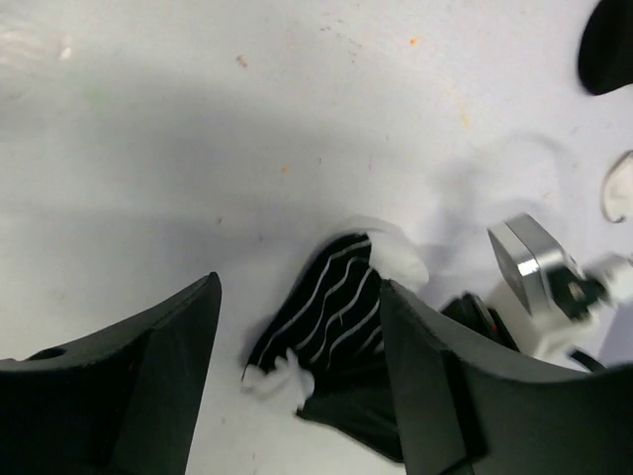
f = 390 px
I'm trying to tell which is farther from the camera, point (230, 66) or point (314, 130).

point (314, 130)

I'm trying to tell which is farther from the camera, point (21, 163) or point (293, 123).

point (293, 123)

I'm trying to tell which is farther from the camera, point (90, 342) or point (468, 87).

point (468, 87)

